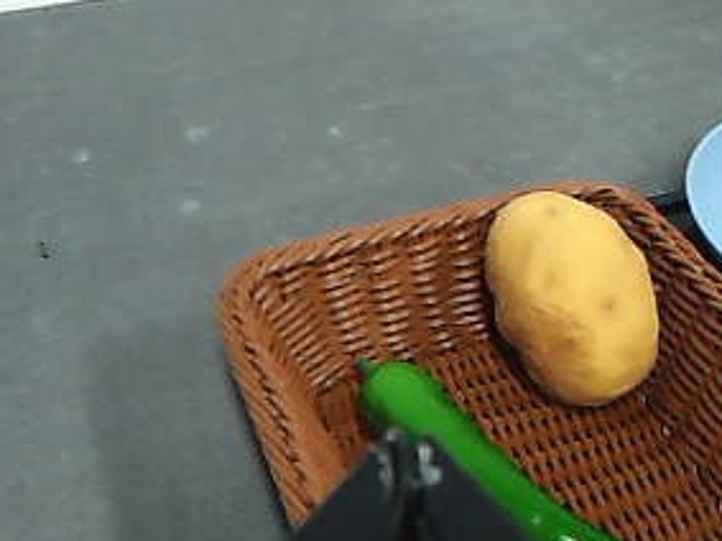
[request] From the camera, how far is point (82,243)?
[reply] ~597 mm.
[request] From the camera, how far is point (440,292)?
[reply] ~508 mm.
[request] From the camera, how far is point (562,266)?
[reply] ~453 mm.
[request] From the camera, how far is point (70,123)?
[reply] ~685 mm.
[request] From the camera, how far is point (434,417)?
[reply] ~434 mm.
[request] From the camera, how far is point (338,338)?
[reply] ~497 mm.
